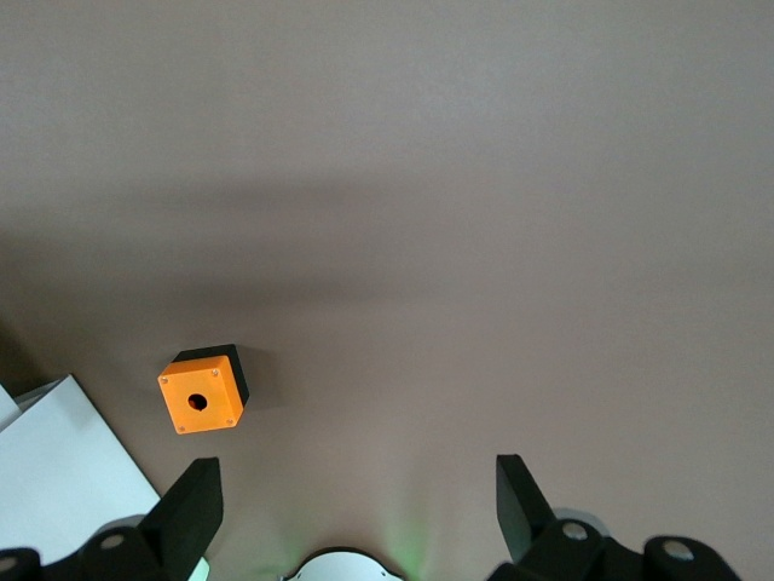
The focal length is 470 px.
**Question:** Still short of the orange box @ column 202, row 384 after the jaws advance 68 cm straight ahead? (yes/no)
**Answer:** No.

**Question:** Before grasping the orange box, should you move the gripper right? (yes/no)
**Answer:** No.

